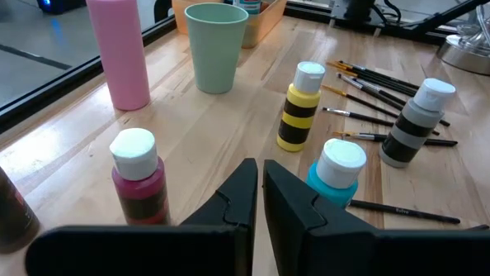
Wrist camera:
### A lid slides in horizontally and hides the yellow-and-black banded bottle near (303, 98) only after hiding the brown bottle near (4, 221). From which side of the image does it enter: right or left?
left

### Suppose the image were accidentally flipped left-to-right. On which side of centre would the brown bottle near (4, 221) then be, left or right?
right

### Judged from the camera's view, is the sentence 'the yellow-and-black banded bottle near (303, 98) is not on the gripper's right' false or true?
false

